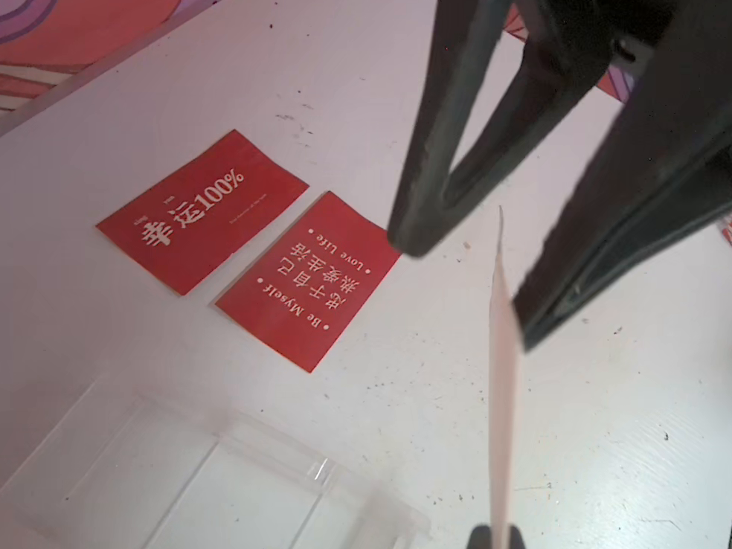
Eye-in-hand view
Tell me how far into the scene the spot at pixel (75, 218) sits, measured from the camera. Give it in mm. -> 488mm or so.
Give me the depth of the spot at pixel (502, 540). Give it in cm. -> About 8.4cm.
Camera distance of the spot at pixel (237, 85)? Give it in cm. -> It's 57.1cm away.
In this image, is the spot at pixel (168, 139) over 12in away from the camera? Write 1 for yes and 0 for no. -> 1
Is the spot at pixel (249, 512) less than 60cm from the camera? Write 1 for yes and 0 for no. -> 1
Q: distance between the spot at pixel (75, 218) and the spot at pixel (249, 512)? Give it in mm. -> Best guess: 274mm.
